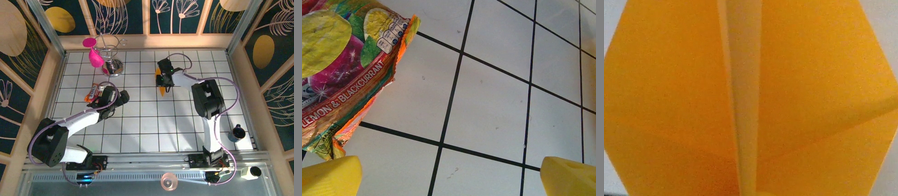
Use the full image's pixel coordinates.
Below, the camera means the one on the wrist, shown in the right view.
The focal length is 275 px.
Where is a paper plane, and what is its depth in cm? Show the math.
Pixel: (813, 74)
Edges: (614, 33), (890, 142)
Span in pixels = √((890 − 614)² + (142 − 33)²) = 297 px
Actual span ≈ 10.0 cm
Distance = focal length × actual span ÷ span in pixels = 275 × 10.0 ÷ 297 = 9.3 cm
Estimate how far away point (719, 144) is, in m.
0.087
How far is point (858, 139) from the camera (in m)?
0.090
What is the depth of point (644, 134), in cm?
8.8
